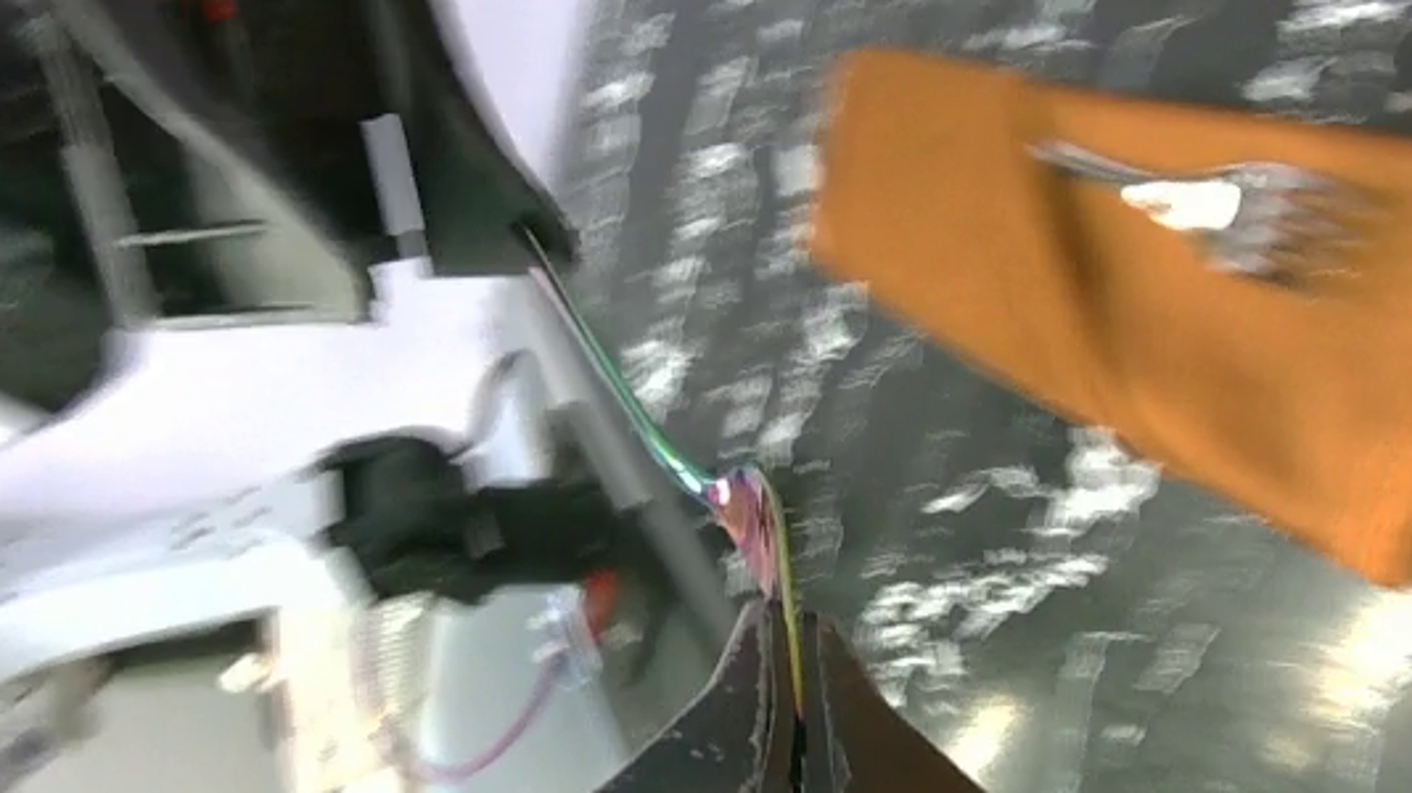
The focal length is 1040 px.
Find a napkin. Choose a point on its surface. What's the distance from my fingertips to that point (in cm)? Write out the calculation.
Where the fingertips would meet: pixel (799, 630), depth ~ 14.9 cm
Napkin: pixel (1357, 405), depth ~ 21.6 cm
Ahead = object depth - fingertip depth = 21.6 - 14.9 = 6.7 cm
Right of the fingertips ~ 11.6 cm
Down from the fingertips ~ -3.8 cm
Straight-line distance = sqrt(ahead**2 + right**2 + down**2) = sqrt(6.7**2 + 11.6**2 + (-3.8)**2) = 13.9 cm
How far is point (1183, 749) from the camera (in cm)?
27.4
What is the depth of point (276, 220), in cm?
24.8
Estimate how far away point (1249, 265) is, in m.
0.246
